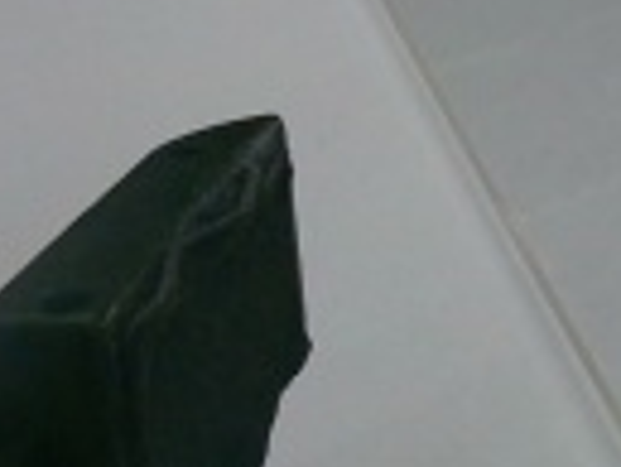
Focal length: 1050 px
<question>For point [445, 459] and point [89, 45], whose distance to the camera is larger?</question>
<answer>point [89, 45]</answer>
<question>Is it the case that point [146, 132] is closer to the camera than point [146, 272]?</question>
<answer>No.</answer>
<question>Depth reading at point [435, 329]? I need it in centimeters. Digits only.</question>
<answer>20.4</answer>
<question>Estimate how far from the lens point [185, 233] is. I need it in centimeters. Digits only.</question>
<answer>8.4</answer>
<question>Can you tell how far point [69, 397] is from the camera? I need it in centimeters. Digits only.</question>
<answer>7.7</answer>
<question>Estimate the distance that separates point [185, 233] and point [89, 45]. I need it in centimeters. Digits only.</question>
<answer>22.3</answer>
